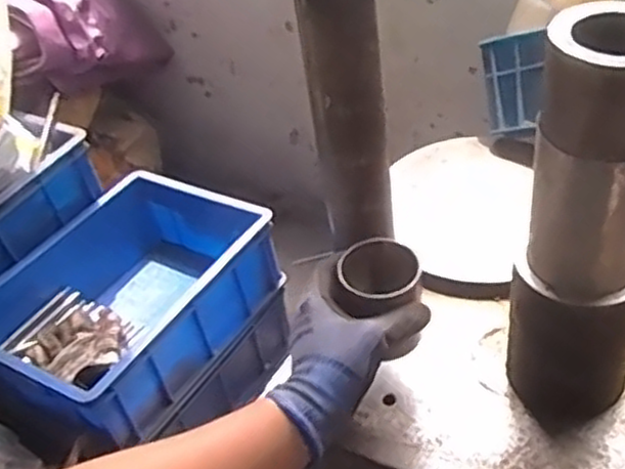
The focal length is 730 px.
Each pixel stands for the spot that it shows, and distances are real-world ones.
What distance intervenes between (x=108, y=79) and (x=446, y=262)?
86.1cm

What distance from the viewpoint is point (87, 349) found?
1087mm

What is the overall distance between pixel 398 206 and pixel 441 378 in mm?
246

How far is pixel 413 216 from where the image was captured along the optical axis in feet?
2.775

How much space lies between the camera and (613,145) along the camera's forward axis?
45.0 centimetres

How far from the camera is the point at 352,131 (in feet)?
2.079

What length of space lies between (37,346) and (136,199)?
283 mm

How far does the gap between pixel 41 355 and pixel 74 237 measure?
200mm

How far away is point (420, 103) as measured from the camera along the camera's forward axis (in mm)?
1259

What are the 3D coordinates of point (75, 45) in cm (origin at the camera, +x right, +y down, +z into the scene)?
(-37.6, -30.4, 126.9)

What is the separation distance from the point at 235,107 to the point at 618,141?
1.159 meters

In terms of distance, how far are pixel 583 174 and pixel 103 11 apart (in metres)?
1.064

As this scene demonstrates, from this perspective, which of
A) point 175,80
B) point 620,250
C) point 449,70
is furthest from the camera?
point 175,80

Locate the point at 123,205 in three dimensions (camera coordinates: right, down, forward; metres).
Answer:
(-0.301, -0.046, 1.249)

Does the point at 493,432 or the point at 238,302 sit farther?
the point at 238,302

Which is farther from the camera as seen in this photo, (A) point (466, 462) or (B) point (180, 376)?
(B) point (180, 376)

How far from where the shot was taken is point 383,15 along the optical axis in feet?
3.931

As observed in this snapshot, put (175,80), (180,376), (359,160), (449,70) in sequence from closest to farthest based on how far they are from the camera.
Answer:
(359,160), (180,376), (449,70), (175,80)

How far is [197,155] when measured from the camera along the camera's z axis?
1574 mm

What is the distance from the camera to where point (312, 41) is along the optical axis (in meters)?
0.593

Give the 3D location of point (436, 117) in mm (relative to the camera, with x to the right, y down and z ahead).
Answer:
(219, -207, 1279)

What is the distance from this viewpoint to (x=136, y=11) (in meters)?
1.467

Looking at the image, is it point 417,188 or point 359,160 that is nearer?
point 359,160
